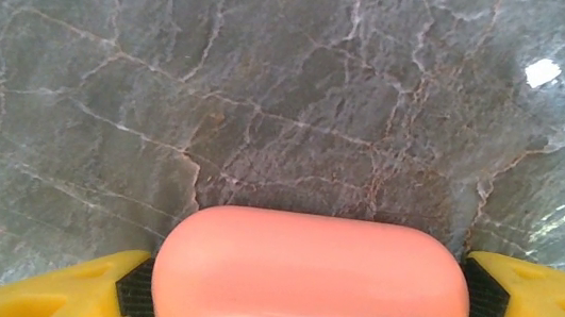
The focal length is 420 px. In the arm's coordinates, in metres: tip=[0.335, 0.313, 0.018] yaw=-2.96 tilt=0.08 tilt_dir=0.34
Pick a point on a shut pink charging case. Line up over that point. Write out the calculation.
Shut pink charging case: pixel (310, 288)
Spot straight below the gripper: (310, 269)
Gap right in the picture ≈ 0.001 m
Gap up in the picture ≈ 0.014 m (measured in the arm's xy plane; from this camera angle, the point appears below the landing spot)
Picture right, in the arm's axes = (cos(yaw), sin(yaw)) = (cos(-2.96), sin(-2.96)) = (-0.984, -0.181)
Picture up, in the arm's axes = (-sin(yaw), cos(yaw)) = (0.181, -0.984)
Move = gap right × picture right + gap up × picture up = 0.001 × (-0.984, -0.181) + 0.014 × (0.181, -0.984) = (0.002, -0.014) m
Goal = tip + move = (0.335, 0.313) + (0.002, -0.014) = (0.337, 0.299) m
Length of the move = √(0.002² + (-0.014)²) = 0.014 m
Lined up to begin with (within 0.02 m)? 0.014 < 0.02, so yes
